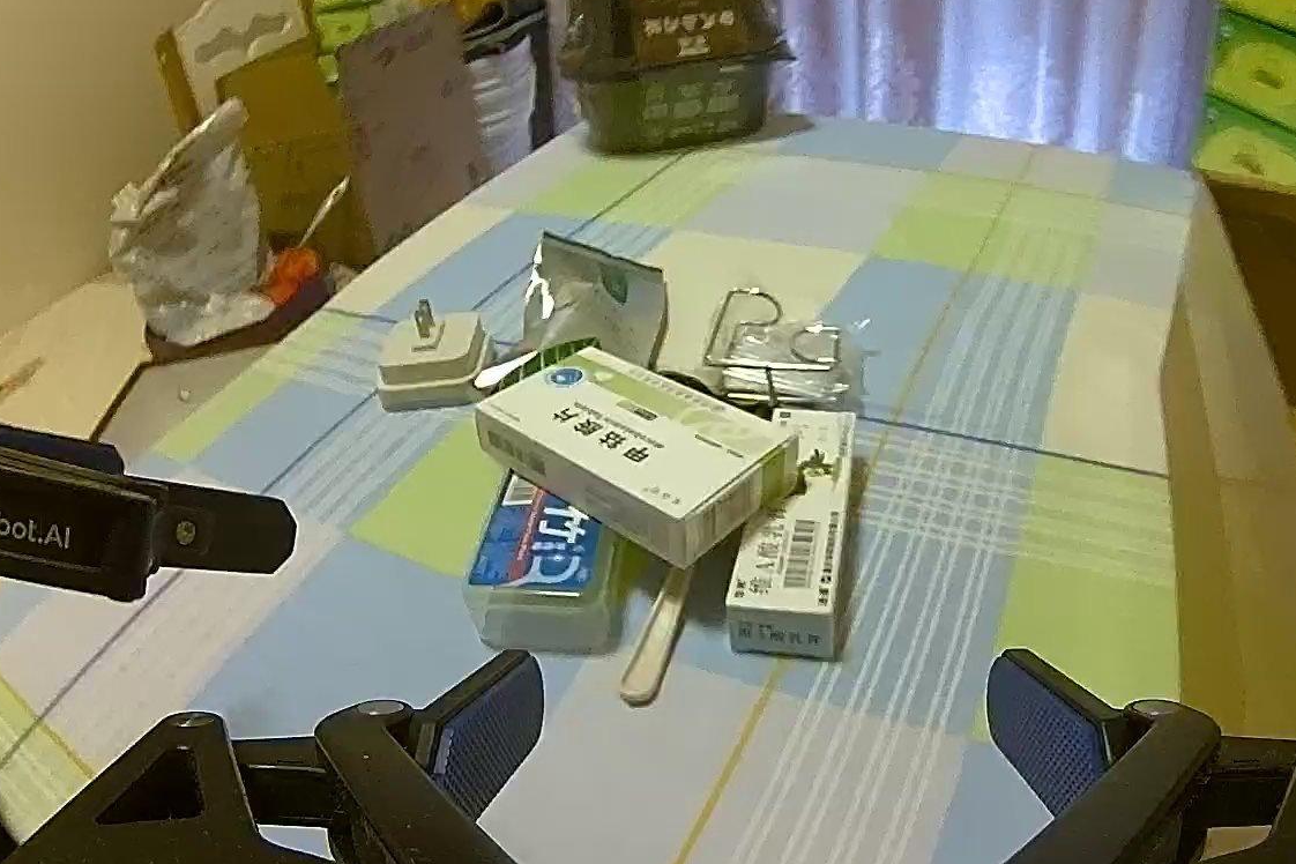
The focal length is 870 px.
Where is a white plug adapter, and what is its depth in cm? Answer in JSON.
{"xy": [430, 359], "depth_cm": 45.1}
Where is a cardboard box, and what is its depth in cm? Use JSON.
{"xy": [1234, 463], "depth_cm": 26.7}
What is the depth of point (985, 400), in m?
0.444
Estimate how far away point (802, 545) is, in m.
0.331
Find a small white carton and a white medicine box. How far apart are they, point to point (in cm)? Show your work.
Small white carton: pixel (792, 550), depth ~ 32.9 cm
White medicine box: pixel (637, 456), depth ~ 33.2 cm
Gap across the image ~ 7.0 cm
Depth gap = 33.2 - 32.9 = 0.3 cm
Total distance = sqrt(gap across the image**2 + depth gap**2) = sqrt(7.0**2 + 0.3**2) = 7.0 cm
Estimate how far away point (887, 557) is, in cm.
36.1
